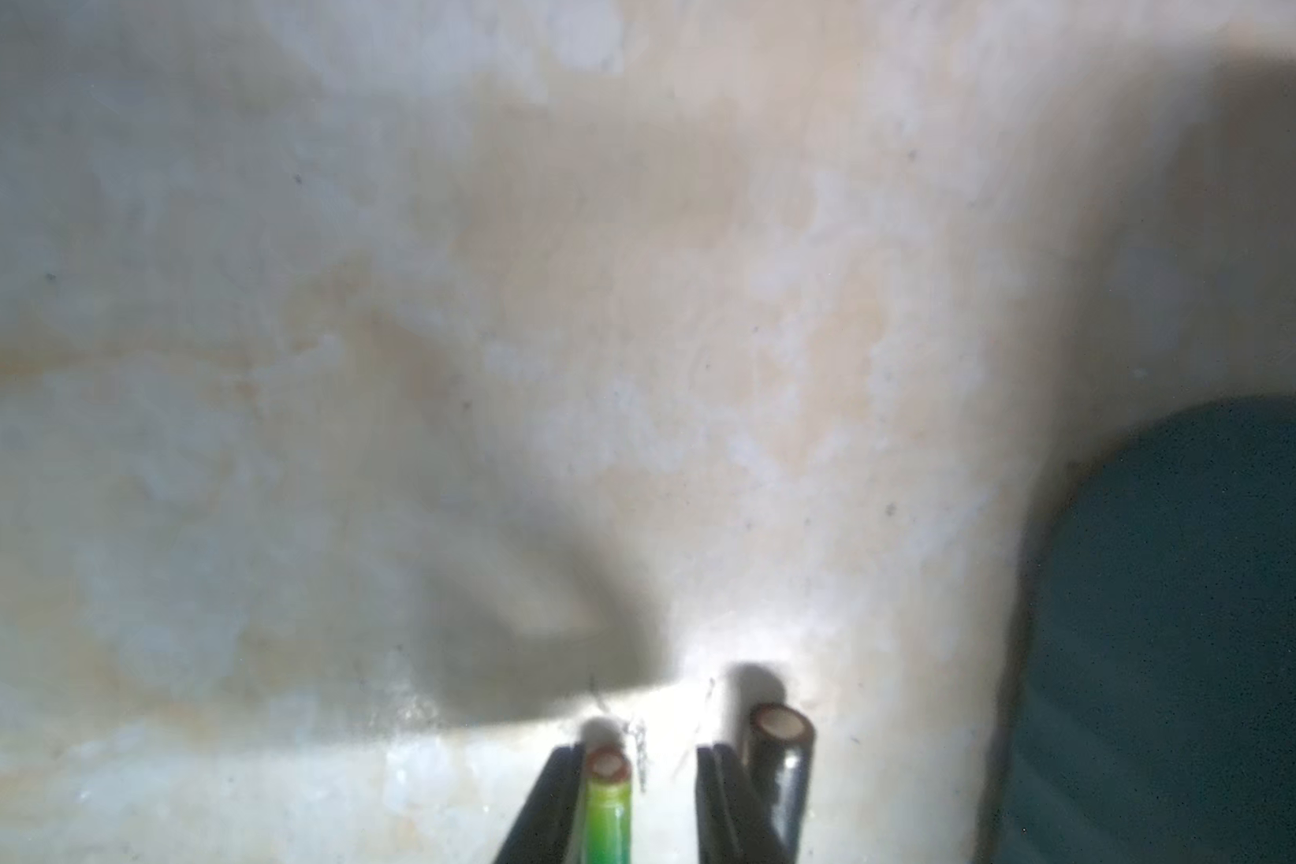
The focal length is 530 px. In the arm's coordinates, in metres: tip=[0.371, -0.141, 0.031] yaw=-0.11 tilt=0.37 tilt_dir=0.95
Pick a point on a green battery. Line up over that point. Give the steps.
Green battery: pixel (609, 831)
Going straight down, the gripper lands at: (641, 718)
Gap right in the picture ≈ -0.007 m
Gap up in the picture ≈ -0.016 m
Picture right, in the arm's axes = (cos(yaw), sin(yaw)) = (cos(-0.11), sin(-0.11)) = (0.994, -0.110)
Picture up, in the arm's axes = (-sin(yaw), cos(yaw)) = (0.110, 0.994)
Move = gap right × picture right + gap up × picture up = -0.007 × (0.994, -0.110) + (-0.016) × (0.110, 0.994) = (-0.009, -0.015) m
Target = tip + move = (0.371, -0.141) + (-0.009, -0.015) = (0.362, -0.156) m
Distance to move = √((-0.009)² + (-0.015)²) = 0.017 m
Lined up to begin with (within 0.02 m)? 0.017 < 0.02, so yes
